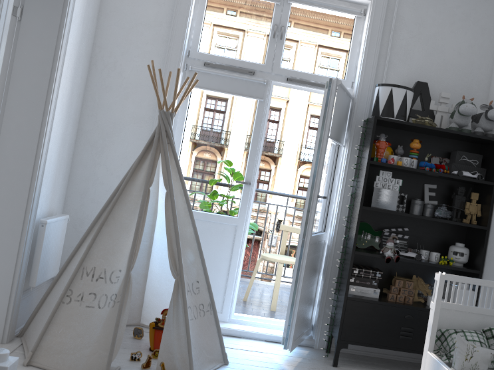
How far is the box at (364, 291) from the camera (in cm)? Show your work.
Edge pixels: (348, 289), (379, 294)
Real size: about 21.3 cm
Size in pixels = sqrt((379 - 348)^2 + (294 - 289)^2) = 31 px
Focal length: about 590 px
Depth = focal length * real size / size in pixels = 590 * 21.3 / 31 = 405.4 cm
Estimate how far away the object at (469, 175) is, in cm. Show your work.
Edge pixels: (452, 171), (482, 177)
Real size: about 21.7 cm
Size in pixels = sqrt((482 - 452)^2 + (177 - 171)^2) = 31 px
Depth = focal length * real size / size in pixels = 590 * 21.7 / 31 = 413.0 cm
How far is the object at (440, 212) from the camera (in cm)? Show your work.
Edge pixels: (423, 208), (461, 213)
Real size: about 27.1 cm
Size in pixels = sqrt((461 - 423)^2 + (213 - 208)^2) = 38 px
Depth = focal length * real size / size in pixels = 590 * 27.1 / 38 = 420.8 cm
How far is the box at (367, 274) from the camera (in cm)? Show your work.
Edge pixels: (351, 270), (382, 274)
Real size: about 21.3 cm
Size in pixels = sqrt((382 - 351)^2 + (274 - 270)^2) = 31 px
Depth = focal length * real size / size in pixels = 590 * 21.3 / 31 = 405.4 cm
